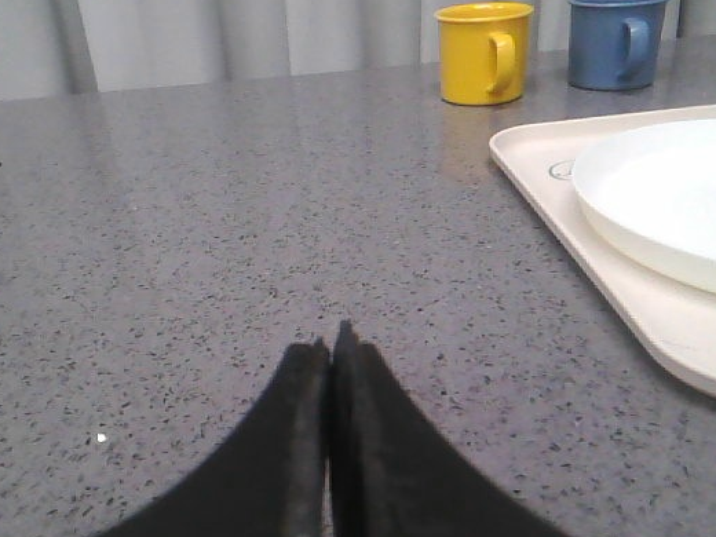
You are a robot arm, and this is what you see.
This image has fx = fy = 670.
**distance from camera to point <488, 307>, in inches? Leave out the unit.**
10.9

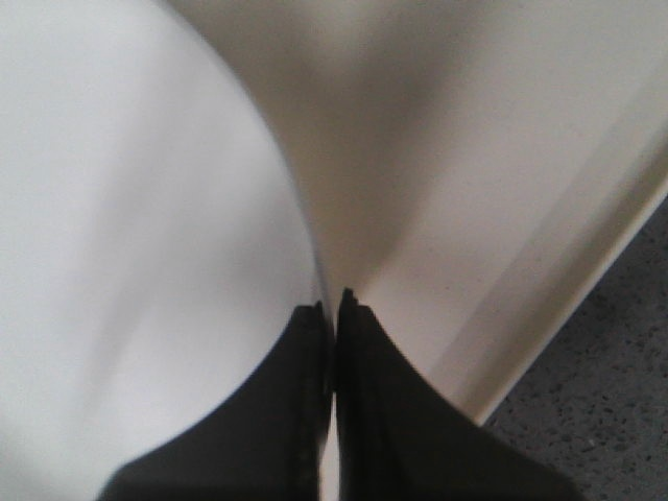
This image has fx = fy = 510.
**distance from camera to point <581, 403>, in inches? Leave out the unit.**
6.4

